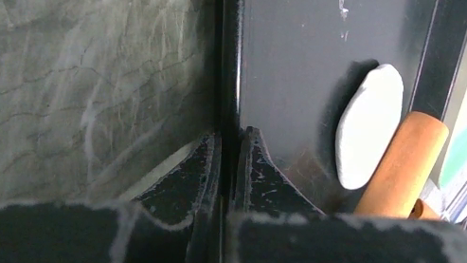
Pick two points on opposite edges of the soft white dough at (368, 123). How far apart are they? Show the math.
True size ≈ 7.9 cm
Edge pixels: (339, 179), (396, 70)
Apparent size = √((396 − 339)² + (179 − 70)²) = 123 px
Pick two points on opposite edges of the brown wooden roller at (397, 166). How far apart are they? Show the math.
True size ≈ 3.5 cm
Edge pixels: (381, 158), (425, 180)
Apparent size = √((425 − 381)² + (180 − 158)²) = 49 px
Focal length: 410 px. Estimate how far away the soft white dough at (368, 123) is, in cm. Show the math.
Distance from the camera = focal length × true size / apparent size = 410 × 7.9 / 123 = 26.3 cm
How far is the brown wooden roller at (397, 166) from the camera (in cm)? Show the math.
Distance from the camera = focal length × true size / apparent size = 410 × 3.5 / 49 = 29.3 cm
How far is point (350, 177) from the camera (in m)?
0.262
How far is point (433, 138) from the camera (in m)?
0.301
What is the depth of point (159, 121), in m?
0.138
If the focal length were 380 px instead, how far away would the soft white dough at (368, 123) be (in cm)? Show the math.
Distance from the camera = focal length × true size / apparent size = 380 × 7.9 / 123 = 24.4 cm
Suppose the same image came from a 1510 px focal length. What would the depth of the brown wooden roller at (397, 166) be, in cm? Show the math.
Distance from the camera = focal length × true size / apparent size = 1510 × 3.5 / 49 = 107.9 cm
